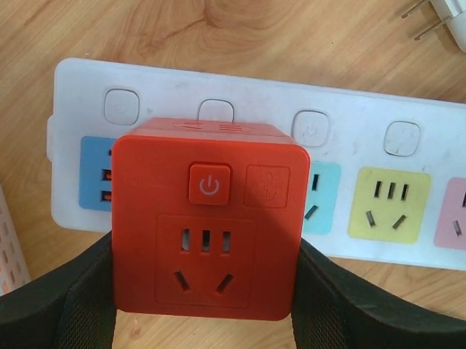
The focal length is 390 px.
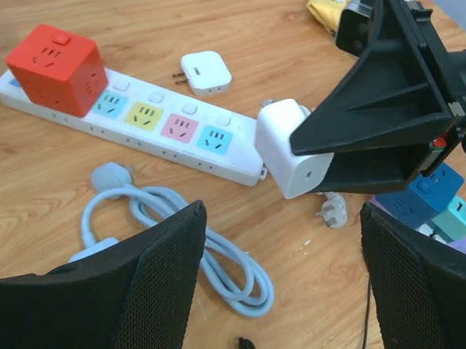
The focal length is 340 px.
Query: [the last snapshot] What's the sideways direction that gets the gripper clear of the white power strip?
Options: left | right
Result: right
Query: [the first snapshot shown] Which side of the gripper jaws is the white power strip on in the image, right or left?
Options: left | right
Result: right
